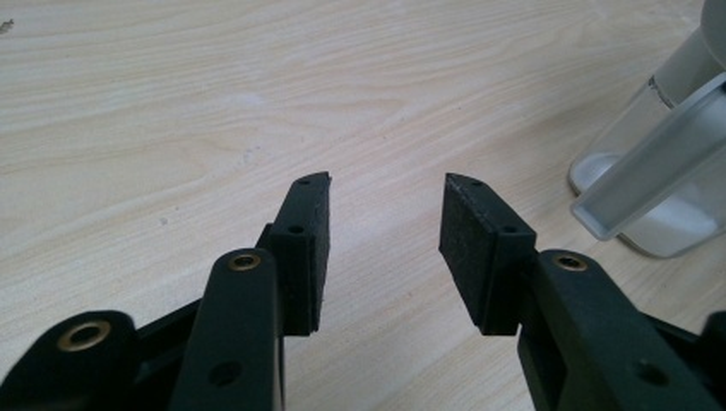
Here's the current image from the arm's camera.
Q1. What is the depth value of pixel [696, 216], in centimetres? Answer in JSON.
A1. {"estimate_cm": 16.8}

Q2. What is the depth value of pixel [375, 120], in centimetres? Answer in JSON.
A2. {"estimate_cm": 22.1}

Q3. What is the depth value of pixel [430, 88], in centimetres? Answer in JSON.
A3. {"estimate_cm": 24.9}

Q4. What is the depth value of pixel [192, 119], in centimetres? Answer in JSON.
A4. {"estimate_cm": 19.6}

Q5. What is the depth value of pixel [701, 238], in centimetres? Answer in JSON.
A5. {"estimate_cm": 17.7}

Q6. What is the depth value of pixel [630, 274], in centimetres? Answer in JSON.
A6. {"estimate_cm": 18.7}

